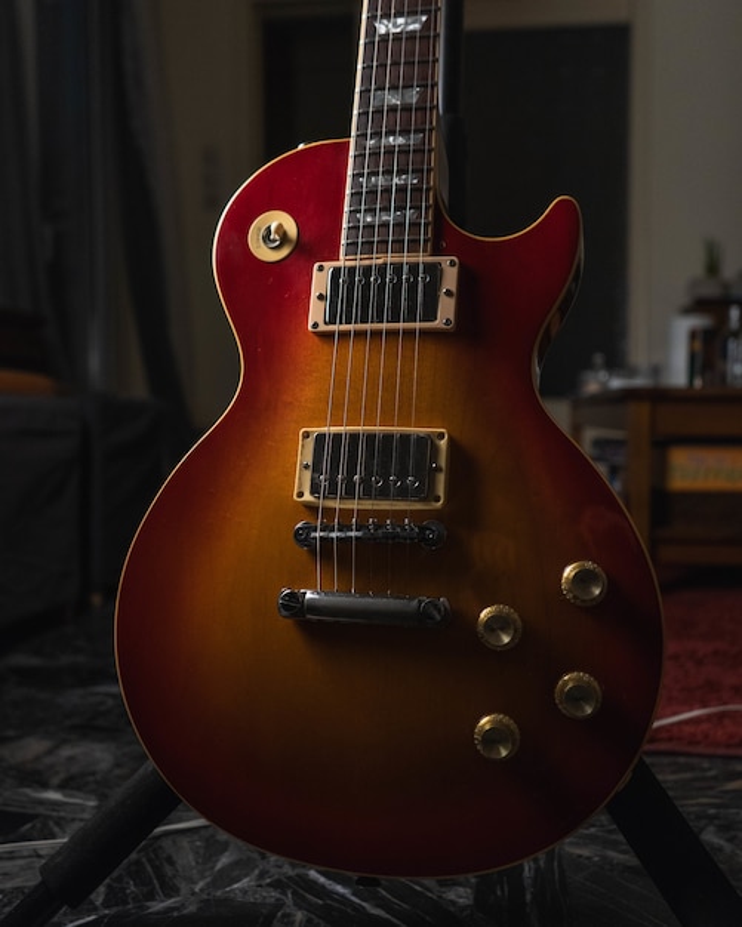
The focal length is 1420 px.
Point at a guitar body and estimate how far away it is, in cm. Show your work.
Pixel: (390, 687)
Edges: (342, 142), (402, 871)
Size in pixels = sqrt((402 - 342)**2 + (871 - 142)**2) = 731 px
Real size ~ 43.5 cm
Distance from the camera = focal length * real size / size in pixels = 1420 * 43.5 / 731 = 84.5 cm
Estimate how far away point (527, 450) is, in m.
0.835
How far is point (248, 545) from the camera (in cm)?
86.0
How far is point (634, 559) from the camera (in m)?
0.814
